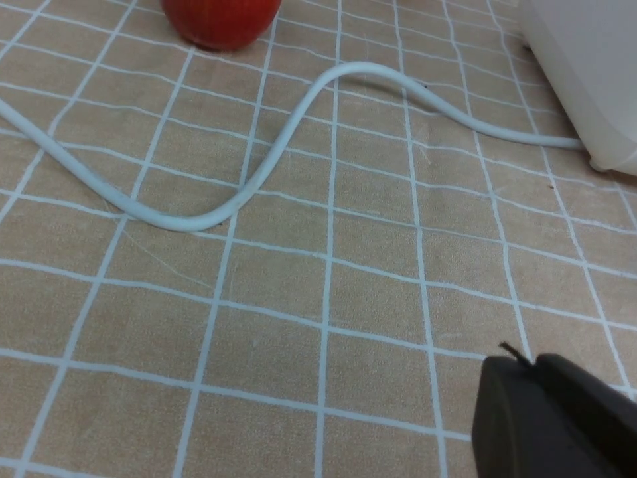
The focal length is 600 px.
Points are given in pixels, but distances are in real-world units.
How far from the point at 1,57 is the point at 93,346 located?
0.583 feet

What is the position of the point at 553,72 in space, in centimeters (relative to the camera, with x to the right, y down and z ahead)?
(16.7, -11.9, 43.9)

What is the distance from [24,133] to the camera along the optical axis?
26.5cm

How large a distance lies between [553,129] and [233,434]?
32.0 centimetres

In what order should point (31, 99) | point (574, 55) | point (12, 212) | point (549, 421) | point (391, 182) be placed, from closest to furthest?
point (549, 421)
point (12, 212)
point (31, 99)
point (391, 182)
point (574, 55)

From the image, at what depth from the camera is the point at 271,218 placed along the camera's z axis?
0.923 ft

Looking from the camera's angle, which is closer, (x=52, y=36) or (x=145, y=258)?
(x=145, y=258)

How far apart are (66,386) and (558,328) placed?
22.4 cm

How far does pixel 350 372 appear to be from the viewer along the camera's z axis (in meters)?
0.24

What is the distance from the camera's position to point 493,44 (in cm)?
49.7

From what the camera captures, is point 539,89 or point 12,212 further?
point 539,89

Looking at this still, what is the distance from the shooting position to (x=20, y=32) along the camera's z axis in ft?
1.04

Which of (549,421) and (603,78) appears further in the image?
(603,78)

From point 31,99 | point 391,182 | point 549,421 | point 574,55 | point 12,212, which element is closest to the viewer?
point 549,421

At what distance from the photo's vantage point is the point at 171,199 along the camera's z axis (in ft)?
0.88

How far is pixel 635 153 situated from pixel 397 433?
24.0 cm

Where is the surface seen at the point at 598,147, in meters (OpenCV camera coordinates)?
(0.172, -0.056, 0.378)

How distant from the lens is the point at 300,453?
205 millimetres

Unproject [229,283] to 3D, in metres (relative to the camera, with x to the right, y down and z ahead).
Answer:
(-0.037, 0.018, 0.246)

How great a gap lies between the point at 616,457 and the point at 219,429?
14.1cm

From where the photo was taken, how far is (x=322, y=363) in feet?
0.77

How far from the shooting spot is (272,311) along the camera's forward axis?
244 millimetres

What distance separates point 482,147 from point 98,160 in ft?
0.78
